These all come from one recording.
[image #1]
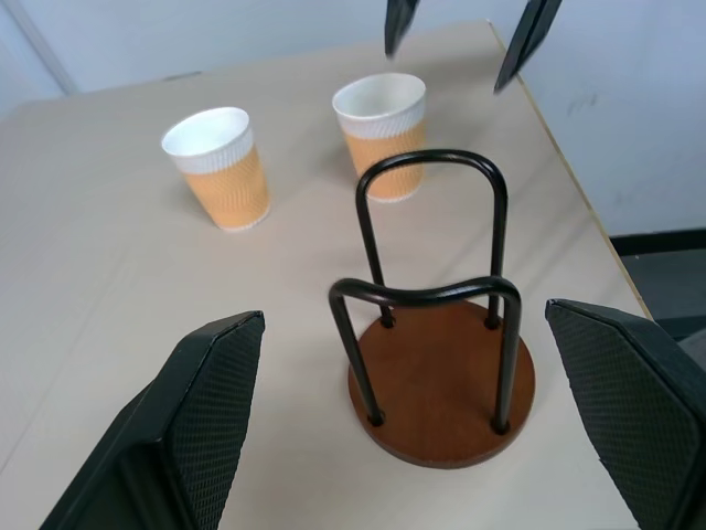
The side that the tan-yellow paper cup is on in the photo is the left.
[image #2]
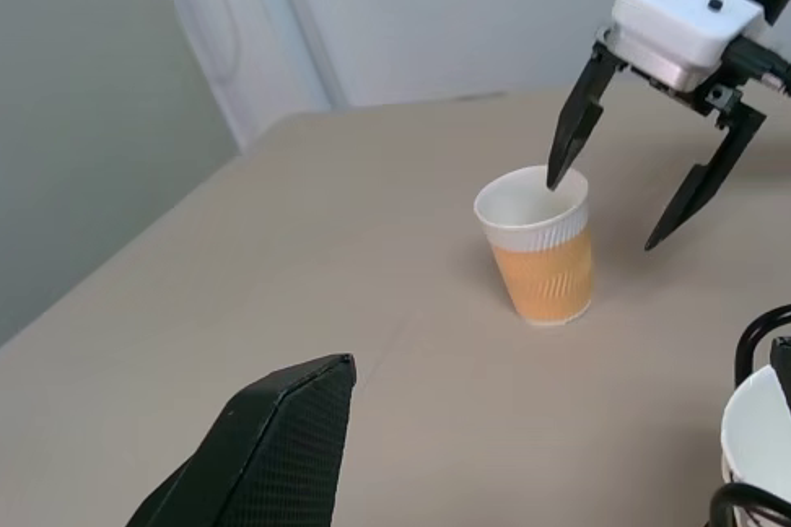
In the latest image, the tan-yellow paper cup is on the right.
